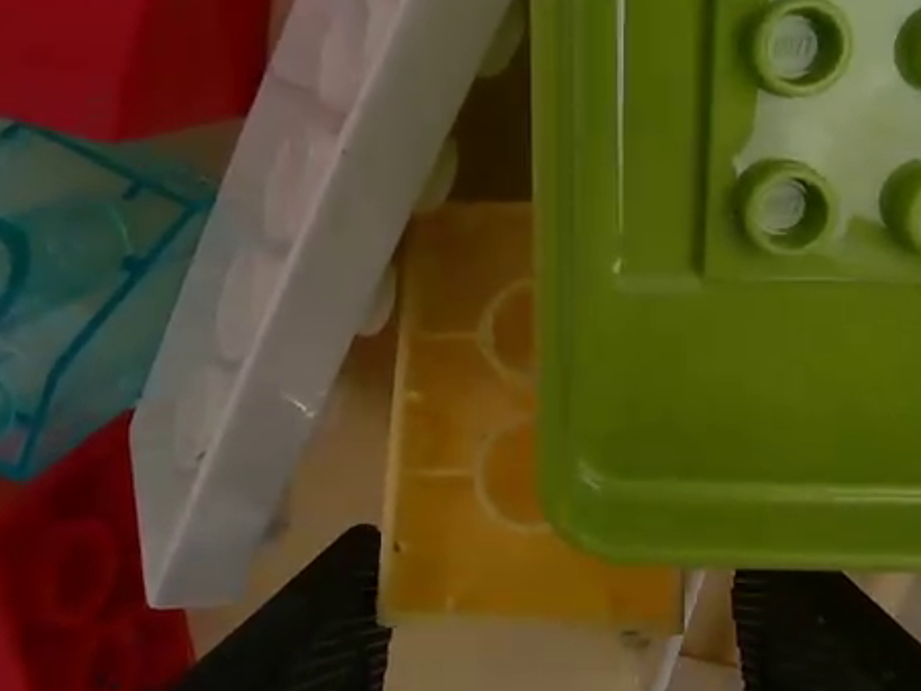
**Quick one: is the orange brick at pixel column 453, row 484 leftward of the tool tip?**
yes

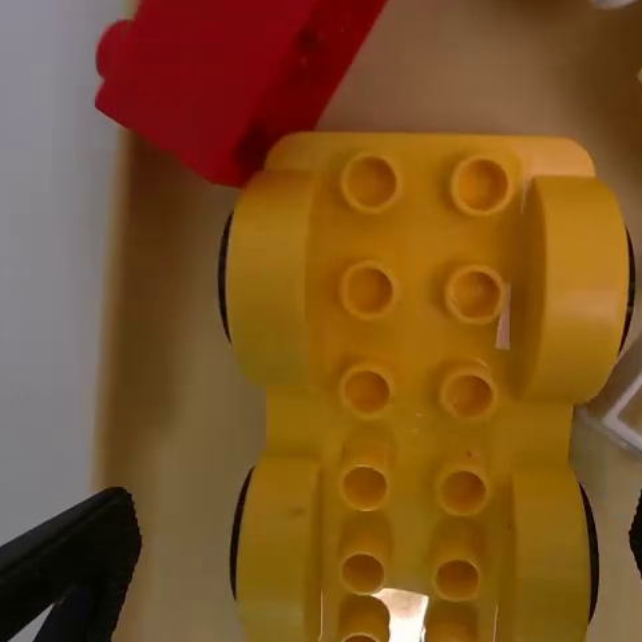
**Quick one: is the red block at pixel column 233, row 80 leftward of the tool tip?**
yes

